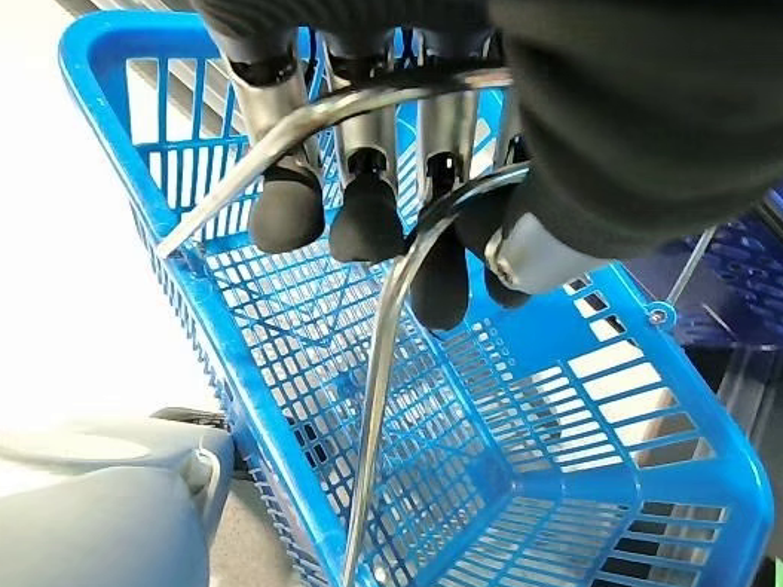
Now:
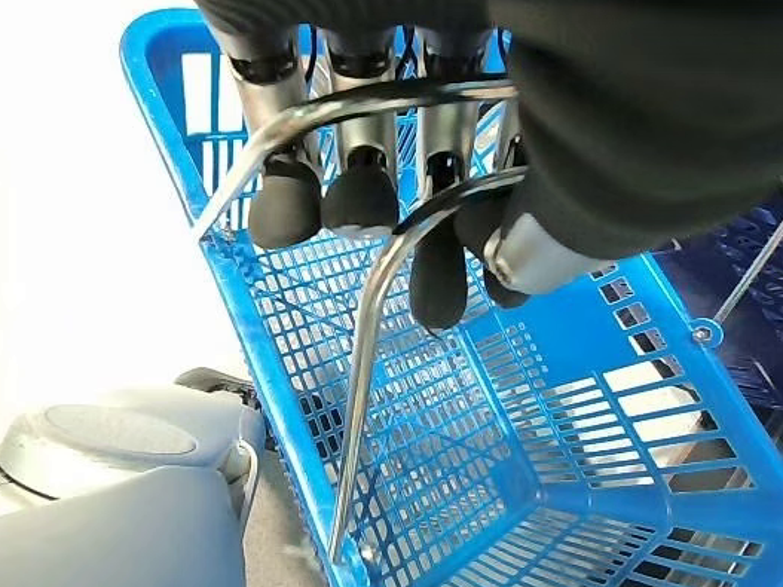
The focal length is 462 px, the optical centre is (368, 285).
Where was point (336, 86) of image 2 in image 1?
on the gripper
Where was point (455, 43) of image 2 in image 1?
on the gripper
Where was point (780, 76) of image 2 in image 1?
on the gripper
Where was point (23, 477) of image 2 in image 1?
out of view
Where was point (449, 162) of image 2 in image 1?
on the gripper
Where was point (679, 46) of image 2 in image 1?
on the gripper
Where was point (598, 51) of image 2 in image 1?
on the gripper
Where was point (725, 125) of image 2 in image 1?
on the gripper
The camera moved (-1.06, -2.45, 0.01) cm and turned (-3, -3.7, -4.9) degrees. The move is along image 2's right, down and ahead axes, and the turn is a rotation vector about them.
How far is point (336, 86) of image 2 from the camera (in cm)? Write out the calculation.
Match in image 1: it moves with the camera, so can't triangulate
Depth: about 11.8 cm
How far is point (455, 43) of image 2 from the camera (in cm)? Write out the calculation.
Match in image 1: it moves with the camera, so can't triangulate
Depth: about 10.3 cm
